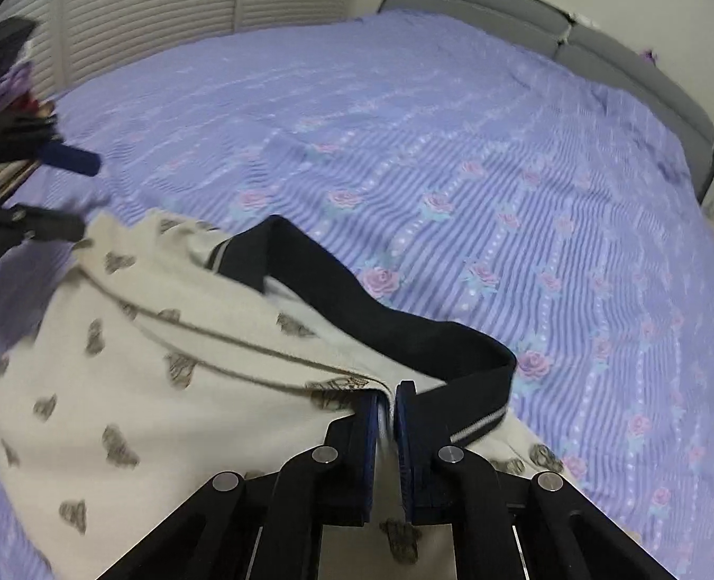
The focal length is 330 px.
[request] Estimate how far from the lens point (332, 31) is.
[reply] 70.2 cm
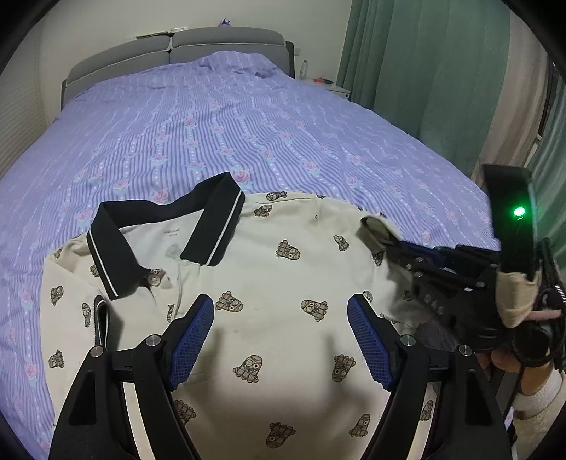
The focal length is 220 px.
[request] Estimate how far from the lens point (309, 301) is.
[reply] 17.1 cm
